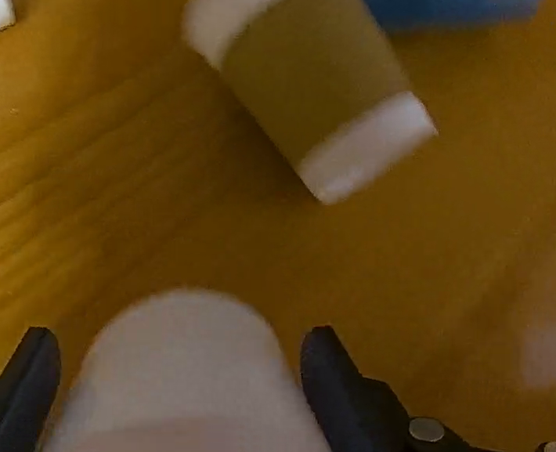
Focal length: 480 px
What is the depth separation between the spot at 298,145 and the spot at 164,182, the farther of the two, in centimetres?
2.7 cm
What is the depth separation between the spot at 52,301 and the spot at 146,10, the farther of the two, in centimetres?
5.0 cm
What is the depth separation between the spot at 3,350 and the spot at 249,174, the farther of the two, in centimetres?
3.7 cm
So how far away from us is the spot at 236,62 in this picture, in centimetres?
16.7 cm
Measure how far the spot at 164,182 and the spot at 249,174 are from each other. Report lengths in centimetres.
3.5 cm
